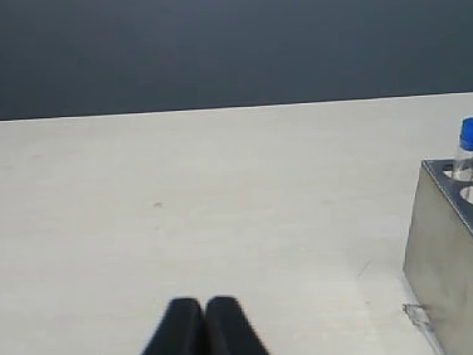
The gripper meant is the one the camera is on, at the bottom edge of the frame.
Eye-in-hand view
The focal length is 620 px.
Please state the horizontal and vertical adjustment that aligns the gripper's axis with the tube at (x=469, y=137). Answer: right: 16.2 centimeters; down: 3.5 centimeters
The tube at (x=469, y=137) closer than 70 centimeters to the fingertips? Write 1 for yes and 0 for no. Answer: 1
